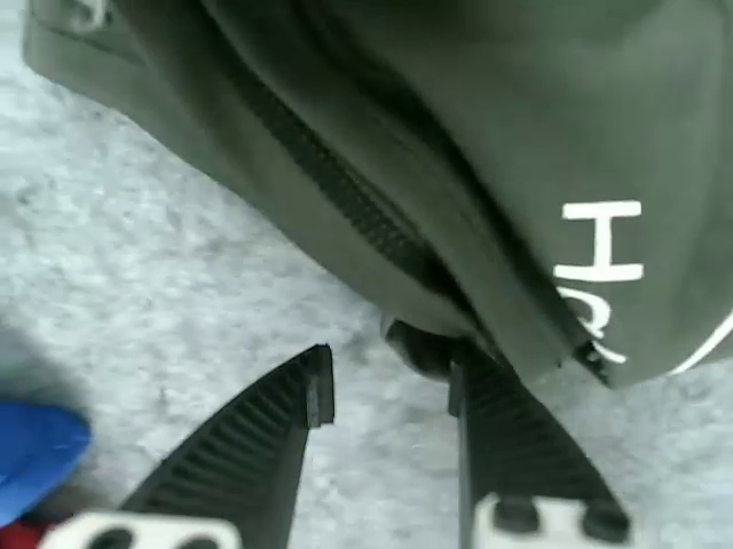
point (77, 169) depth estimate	12.8cm
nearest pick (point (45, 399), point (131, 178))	Point (131, 178)
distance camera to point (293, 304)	14.8cm
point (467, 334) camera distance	13.4cm
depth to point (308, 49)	10.9cm
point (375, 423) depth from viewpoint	17.1cm
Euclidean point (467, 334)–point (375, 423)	5.5cm
